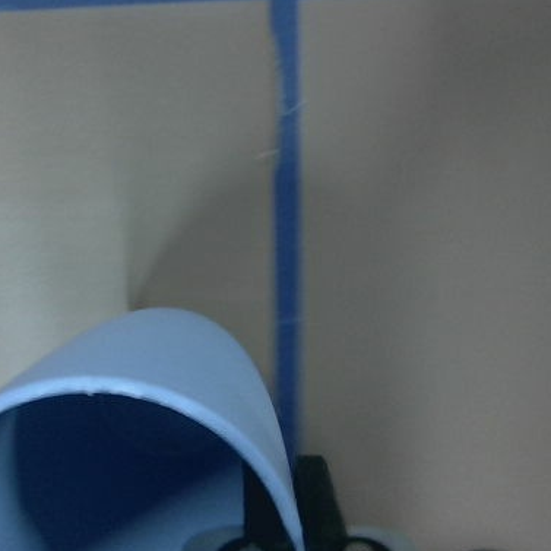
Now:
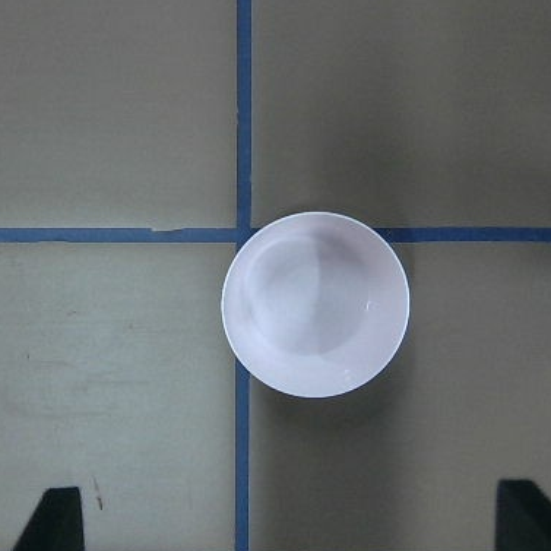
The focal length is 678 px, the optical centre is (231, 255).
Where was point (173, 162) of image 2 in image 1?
hidden
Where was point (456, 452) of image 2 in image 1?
out of view
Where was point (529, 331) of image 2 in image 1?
out of view
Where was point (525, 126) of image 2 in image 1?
out of view
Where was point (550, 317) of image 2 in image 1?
out of view
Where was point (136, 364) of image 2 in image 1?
out of view
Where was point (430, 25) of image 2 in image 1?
out of view
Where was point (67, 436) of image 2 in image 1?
out of view
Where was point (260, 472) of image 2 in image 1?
out of view
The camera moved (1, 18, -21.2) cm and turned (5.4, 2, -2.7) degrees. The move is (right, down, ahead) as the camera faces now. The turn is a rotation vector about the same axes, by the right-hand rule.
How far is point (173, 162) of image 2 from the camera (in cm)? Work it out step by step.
Same point in image 1: hidden, so can't triangulate
Depth ≈ 46.6 cm
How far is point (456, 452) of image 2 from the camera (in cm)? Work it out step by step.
Same point in image 1: out of view, so can't triangulate
Depth ≈ 48.6 cm
